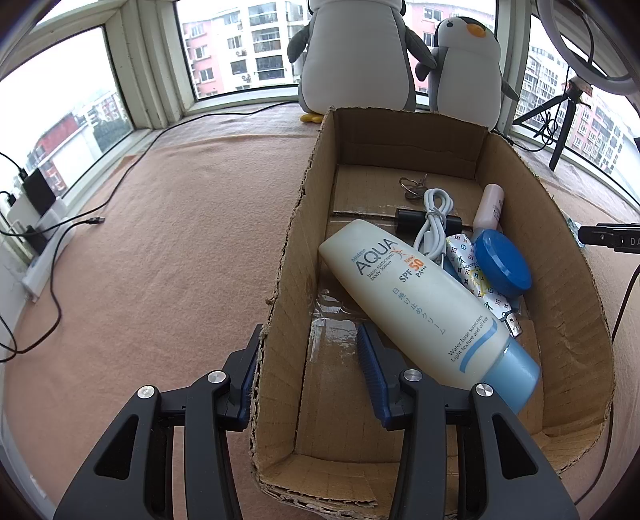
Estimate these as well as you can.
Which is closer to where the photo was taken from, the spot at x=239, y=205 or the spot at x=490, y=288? spot at x=490, y=288
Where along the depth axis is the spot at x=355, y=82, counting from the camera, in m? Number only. 0.261
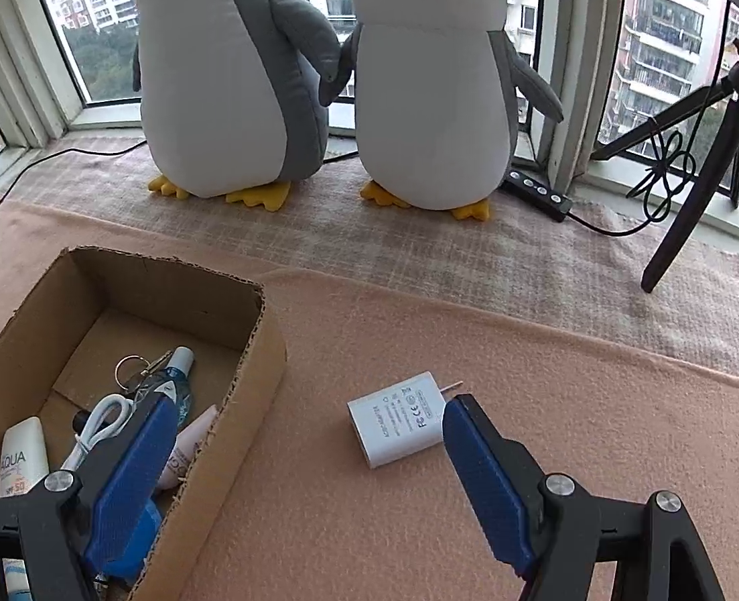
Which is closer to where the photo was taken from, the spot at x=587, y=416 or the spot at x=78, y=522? spot at x=78, y=522
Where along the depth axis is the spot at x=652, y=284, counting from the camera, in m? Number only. 0.263
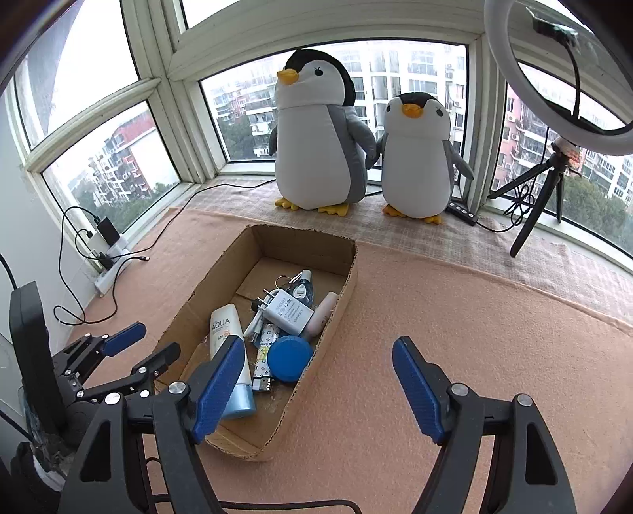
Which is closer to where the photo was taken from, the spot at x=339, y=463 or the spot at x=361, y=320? spot at x=339, y=463
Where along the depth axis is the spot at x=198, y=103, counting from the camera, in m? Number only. 0.485
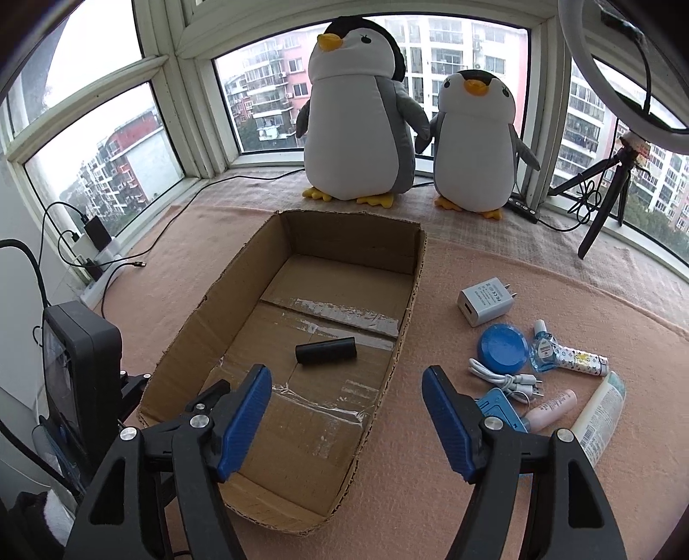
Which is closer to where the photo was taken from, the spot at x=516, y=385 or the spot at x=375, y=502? spot at x=375, y=502
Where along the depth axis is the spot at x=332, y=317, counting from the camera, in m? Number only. 0.254
